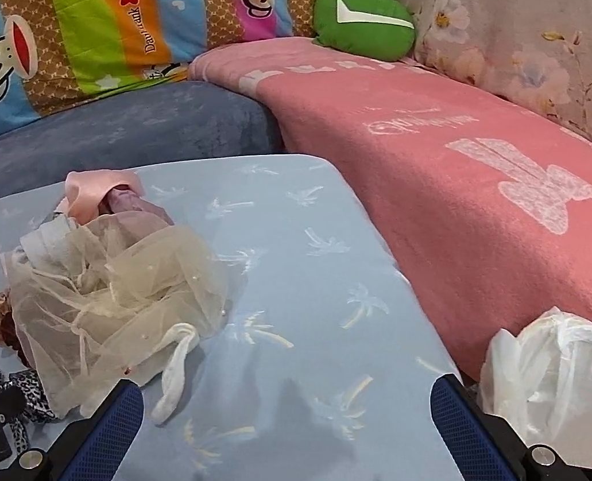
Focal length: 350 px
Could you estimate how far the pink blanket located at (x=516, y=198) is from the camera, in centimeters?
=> 37.3 centimeters
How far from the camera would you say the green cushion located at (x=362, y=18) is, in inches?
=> 39.9 inches
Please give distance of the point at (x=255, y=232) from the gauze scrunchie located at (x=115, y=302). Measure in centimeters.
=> 18.6 centimeters
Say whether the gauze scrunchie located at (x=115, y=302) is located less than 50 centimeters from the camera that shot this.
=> Yes
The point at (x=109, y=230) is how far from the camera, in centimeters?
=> 22.6 centimeters
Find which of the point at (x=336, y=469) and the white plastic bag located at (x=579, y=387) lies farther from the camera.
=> The white plastic bag located at (x=579, y=387)
